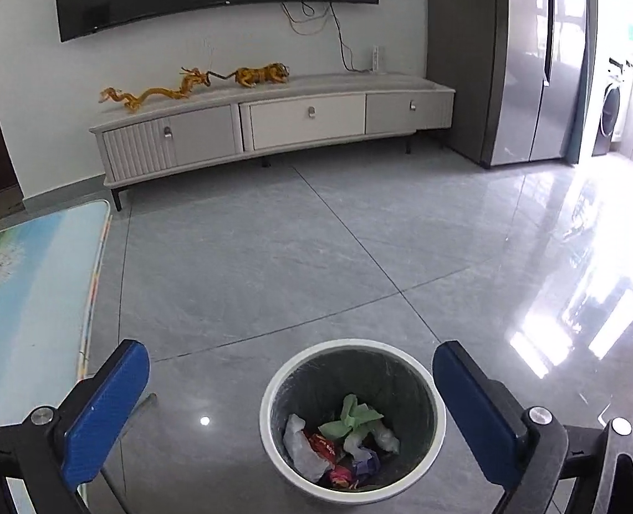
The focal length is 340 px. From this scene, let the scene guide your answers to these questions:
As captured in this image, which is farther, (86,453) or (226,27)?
(226,27)

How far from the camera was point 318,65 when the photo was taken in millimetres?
1590

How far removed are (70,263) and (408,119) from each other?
170.3cm

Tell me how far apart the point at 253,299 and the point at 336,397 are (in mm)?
457

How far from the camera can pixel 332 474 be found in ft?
1.50

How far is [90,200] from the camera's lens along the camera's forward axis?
1458 mm

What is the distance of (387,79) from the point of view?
1645mm

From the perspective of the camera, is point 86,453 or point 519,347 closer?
point 86,453

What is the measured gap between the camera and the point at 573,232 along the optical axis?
4.022 ft

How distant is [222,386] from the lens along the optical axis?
71.7cm

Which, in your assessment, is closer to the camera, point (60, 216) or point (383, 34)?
point (60, 216)

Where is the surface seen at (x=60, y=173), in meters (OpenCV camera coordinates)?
(-1.327, -0.432, 1.369)

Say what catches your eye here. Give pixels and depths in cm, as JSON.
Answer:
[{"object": "dark liner", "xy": [354, 370], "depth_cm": 52.5}, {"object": "grey tiled floor", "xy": [296, 260], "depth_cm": 108.1}]

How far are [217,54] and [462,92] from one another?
131.3 centimetres

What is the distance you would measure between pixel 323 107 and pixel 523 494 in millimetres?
1589

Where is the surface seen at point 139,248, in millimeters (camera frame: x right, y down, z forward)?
(-640, -28, 1124)

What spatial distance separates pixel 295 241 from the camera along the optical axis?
1.16 meters

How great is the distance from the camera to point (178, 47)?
1.27 m
